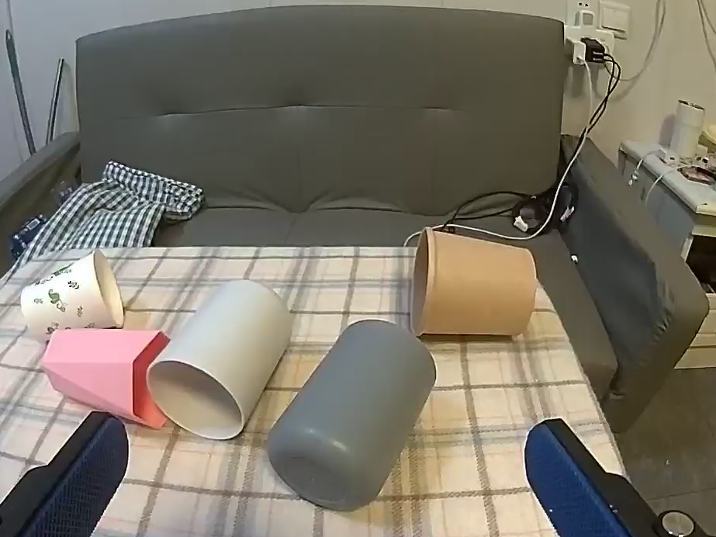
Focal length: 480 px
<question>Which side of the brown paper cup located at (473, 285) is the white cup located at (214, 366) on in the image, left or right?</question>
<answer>Left</answer>
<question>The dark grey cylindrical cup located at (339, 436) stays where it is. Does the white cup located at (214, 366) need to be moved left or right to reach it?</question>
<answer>Right</answer>
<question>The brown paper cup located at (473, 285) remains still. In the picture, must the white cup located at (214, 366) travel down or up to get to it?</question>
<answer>Up</answer>
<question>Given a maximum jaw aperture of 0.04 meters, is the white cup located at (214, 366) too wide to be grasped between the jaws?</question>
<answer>Yep</answer>
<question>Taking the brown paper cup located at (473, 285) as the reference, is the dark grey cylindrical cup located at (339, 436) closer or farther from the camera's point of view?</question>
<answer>Closer</answer>
